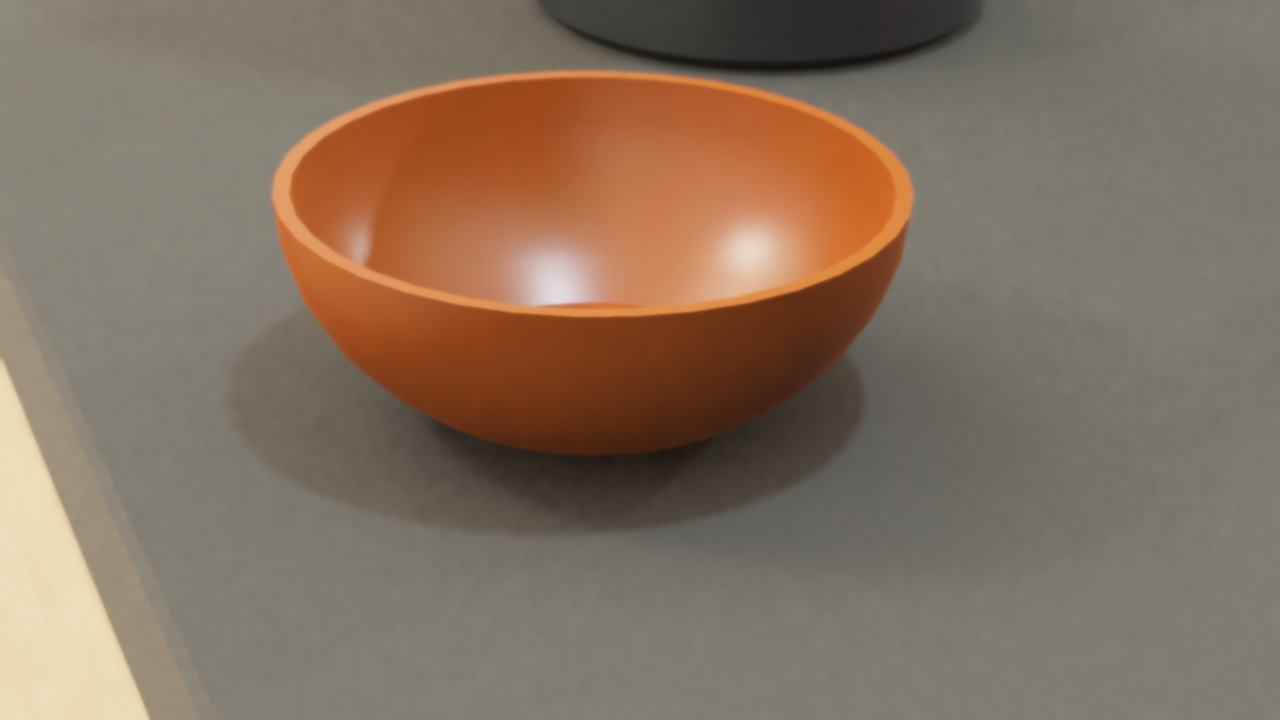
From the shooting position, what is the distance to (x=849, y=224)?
2.145ft

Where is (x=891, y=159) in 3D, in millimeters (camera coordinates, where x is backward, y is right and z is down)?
(-643, 46, -37)

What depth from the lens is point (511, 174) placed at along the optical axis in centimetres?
68.1

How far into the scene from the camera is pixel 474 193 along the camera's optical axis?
0.678 m

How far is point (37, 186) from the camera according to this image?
0.735m

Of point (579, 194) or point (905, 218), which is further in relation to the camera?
point (579, 194)

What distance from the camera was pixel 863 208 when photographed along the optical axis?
65.0 cm

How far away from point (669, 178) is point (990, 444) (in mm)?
91

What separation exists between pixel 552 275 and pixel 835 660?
0.141 metres

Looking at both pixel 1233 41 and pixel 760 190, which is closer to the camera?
pixel 760 190

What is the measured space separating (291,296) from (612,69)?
0.142 meters

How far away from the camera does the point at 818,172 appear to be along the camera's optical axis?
664 mm

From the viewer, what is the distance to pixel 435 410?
60.9 centimetres

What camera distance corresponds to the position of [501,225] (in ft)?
2.226

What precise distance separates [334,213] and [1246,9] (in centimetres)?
28.6

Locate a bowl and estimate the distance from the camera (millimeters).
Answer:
(592, 237), 681 millimeters

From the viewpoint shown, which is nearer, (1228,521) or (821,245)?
(1228,521)

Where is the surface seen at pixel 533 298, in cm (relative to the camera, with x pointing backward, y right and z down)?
(-67.4, -2.0, -1.2)
